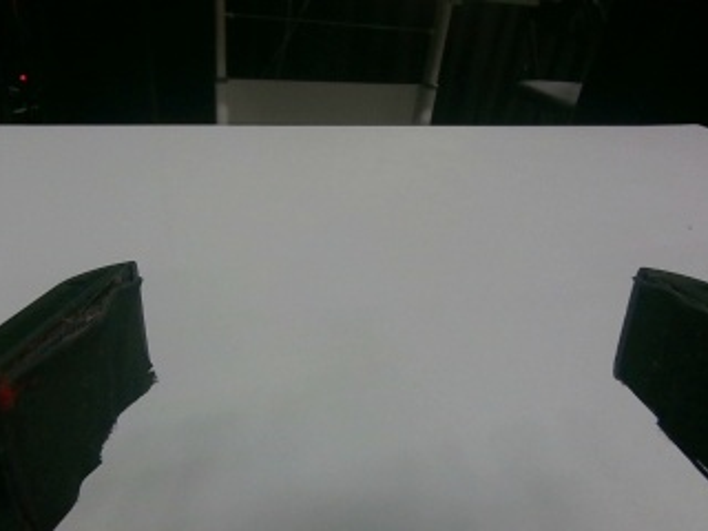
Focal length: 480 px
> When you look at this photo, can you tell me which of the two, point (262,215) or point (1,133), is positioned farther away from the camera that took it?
Point (1,133)
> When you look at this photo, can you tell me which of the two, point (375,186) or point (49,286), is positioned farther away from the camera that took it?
Point (375,186)
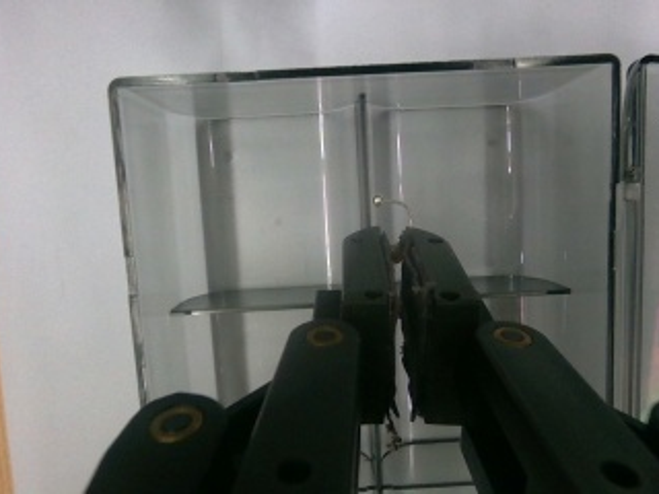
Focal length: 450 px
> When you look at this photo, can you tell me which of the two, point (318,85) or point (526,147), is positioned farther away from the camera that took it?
Point (526,147)
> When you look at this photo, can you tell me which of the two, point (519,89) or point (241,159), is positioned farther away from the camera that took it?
Point (241,159)
